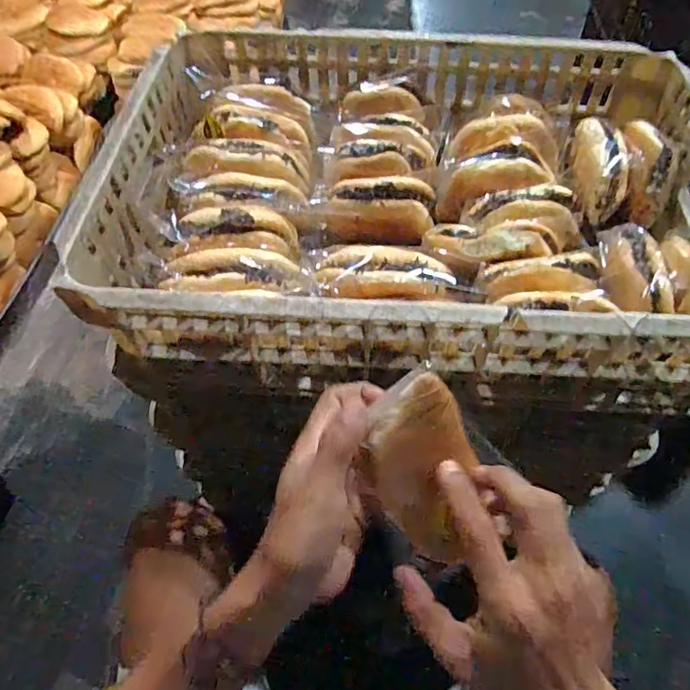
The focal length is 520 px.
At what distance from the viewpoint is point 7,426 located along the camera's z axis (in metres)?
1.100

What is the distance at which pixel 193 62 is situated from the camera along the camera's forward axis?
634 millimetres

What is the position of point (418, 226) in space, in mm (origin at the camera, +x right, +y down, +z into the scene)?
(82, -130, 563)

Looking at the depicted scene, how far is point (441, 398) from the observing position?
315 mm

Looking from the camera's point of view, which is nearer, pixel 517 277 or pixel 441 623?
pixel 441 623

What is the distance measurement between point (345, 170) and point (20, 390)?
919 mm

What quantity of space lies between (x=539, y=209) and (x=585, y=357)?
17.6 cm

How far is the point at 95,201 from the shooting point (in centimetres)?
47.2

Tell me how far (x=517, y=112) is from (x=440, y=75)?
0.107m

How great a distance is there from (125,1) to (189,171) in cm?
154.5

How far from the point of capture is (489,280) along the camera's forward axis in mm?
492

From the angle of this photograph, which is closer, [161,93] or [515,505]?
[515,505]

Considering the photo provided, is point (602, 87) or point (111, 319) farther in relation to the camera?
point (602, 87)

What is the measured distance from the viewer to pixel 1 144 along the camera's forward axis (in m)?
1.195

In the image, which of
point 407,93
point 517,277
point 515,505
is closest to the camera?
point 515,505

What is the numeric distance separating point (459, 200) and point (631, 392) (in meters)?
0.278

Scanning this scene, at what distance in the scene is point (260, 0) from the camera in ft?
5.458

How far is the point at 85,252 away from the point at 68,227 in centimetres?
2.5

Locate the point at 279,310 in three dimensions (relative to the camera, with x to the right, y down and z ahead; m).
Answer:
(-0.047, -0.026, 0.391)

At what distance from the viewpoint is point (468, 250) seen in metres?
0.506

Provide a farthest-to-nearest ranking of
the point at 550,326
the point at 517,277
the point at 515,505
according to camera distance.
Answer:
the point at 517,277, the point at 550,326, the point at 515,505

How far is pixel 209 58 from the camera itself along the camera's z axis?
646 mm

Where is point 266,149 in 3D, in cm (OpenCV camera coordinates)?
(-8.4, -21.5, 57.5)
